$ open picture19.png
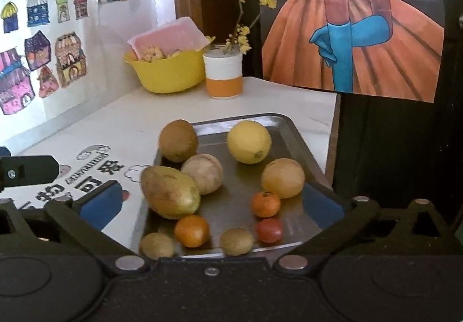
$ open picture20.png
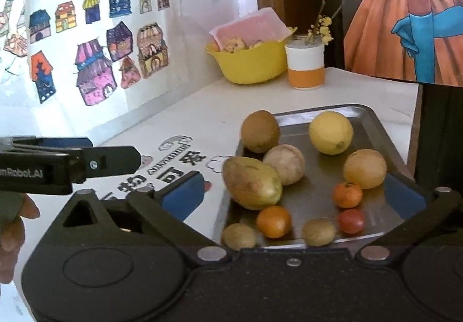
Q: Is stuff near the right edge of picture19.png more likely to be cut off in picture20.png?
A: yes
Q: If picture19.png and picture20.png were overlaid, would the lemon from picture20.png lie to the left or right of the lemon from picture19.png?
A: right
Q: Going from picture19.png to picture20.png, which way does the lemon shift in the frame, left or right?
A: right
